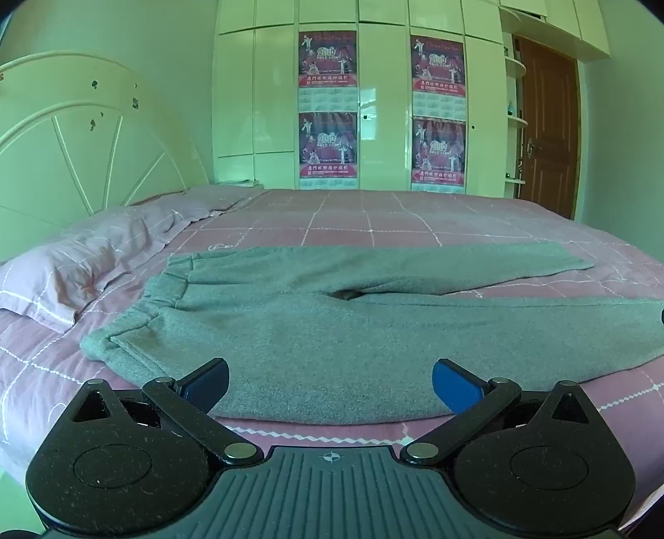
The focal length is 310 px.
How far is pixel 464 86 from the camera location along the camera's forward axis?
1.64m

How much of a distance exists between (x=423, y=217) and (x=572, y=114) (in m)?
2.69

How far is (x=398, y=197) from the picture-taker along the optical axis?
1280 millimetres

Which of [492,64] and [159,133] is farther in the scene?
[492,64]

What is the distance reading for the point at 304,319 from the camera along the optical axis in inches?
13.89

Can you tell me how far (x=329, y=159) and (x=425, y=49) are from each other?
104.1 cm

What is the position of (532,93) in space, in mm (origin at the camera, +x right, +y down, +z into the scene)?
(1763, -1728, 1904)

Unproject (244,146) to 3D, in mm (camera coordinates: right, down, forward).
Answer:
(-575, -970, 1886)

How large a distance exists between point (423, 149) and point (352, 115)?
1.684ft

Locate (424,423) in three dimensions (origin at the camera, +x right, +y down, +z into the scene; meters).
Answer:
(0.072, 0.102, 0.219)

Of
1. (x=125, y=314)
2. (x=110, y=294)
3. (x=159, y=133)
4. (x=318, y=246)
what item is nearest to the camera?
(x=125, y=314)

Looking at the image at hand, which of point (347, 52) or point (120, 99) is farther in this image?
point (347, 52)

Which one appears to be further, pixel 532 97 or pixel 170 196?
pixel 532 97

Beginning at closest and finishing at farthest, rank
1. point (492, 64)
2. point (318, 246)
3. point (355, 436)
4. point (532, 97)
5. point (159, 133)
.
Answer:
point (355, 436), point (318, 246), point (159, 133), point (492, 64), point (532, 97)

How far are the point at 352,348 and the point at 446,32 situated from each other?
2.28 metres

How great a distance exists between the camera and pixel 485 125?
1749 mm

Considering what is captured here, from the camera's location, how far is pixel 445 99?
1.70 m

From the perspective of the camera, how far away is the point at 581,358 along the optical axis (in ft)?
0.82

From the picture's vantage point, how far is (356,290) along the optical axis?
1.393 feet

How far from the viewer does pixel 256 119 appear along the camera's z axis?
1804mm

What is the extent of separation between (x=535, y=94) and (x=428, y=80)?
48.50 inches

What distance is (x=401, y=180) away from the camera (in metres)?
1.96

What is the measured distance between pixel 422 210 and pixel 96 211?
114.4cm
